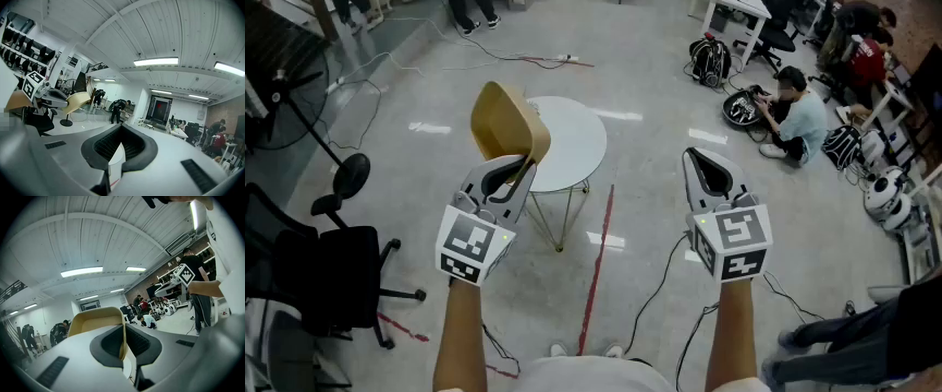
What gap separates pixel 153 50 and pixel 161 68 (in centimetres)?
86.2

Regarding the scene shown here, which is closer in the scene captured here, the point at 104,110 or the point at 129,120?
the point at 129,120

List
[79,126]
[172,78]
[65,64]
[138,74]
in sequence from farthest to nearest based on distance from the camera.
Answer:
[65,64], [138,74], [172,78], [79,126]

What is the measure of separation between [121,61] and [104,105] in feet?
12.029

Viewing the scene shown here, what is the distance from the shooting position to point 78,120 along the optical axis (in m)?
2.279

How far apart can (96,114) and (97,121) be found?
393 millimetres

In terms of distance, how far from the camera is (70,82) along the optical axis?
168.5 centimetres

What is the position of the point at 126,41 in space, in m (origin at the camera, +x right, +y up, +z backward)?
(0.141, 1.693, -1.466)

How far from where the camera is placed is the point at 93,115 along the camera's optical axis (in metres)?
2.836

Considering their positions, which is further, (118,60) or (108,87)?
(108,87)

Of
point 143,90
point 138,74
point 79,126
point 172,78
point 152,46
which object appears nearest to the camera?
point 152,46

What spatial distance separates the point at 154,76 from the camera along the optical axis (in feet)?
9.710

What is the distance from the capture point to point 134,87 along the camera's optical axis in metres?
4.204

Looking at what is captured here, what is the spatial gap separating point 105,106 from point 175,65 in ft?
16.302

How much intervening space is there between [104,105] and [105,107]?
202 mm

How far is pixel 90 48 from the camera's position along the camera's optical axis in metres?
1.934

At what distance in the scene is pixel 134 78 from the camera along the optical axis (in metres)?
4.247

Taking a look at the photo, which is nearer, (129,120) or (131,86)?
(129,120)

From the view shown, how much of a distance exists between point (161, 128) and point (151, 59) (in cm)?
565.1

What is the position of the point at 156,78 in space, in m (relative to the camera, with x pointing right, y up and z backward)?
(1.894, 1.055, -3.167)

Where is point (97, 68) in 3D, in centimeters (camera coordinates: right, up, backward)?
(-252.7, 301.6, -573.8)

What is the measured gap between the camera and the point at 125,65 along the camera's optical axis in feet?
9.618

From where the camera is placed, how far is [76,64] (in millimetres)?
6491
